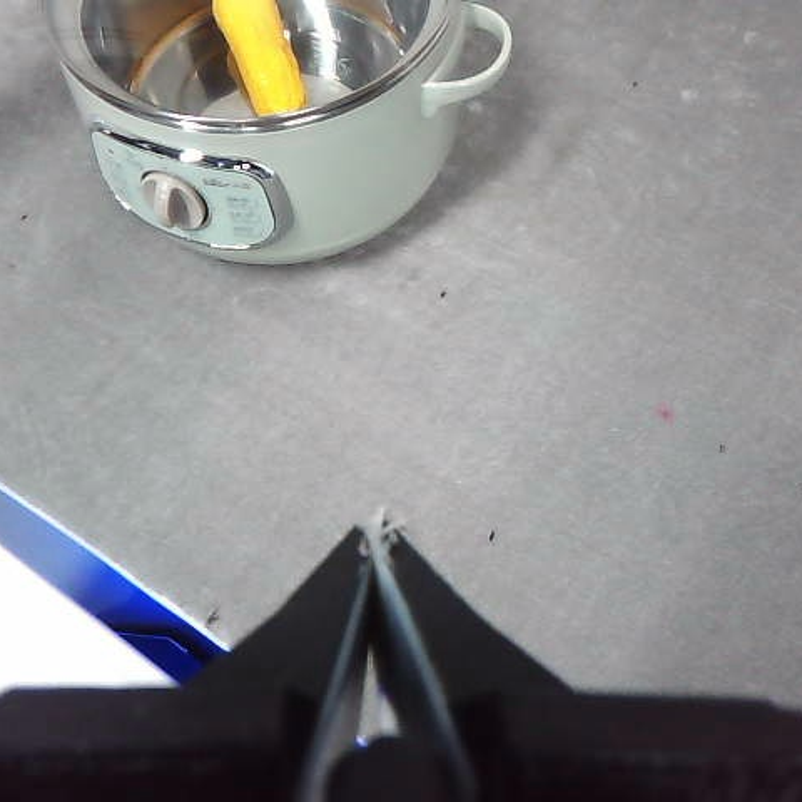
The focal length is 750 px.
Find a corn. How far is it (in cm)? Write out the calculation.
Position in the image: (259, 55)
Opposite edges: (235, 63), (290, 43)
Size in pixels = √((290 − 235)² + (63 − 43)²) = 59 px
Real size ≈ 3.7 cm
Depth = focal length × real size / size in pixels = 750 × 3.7 / 59 = 47.0 cm
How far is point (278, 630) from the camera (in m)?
0.091
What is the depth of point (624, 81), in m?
0.574
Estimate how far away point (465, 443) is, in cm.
45.4
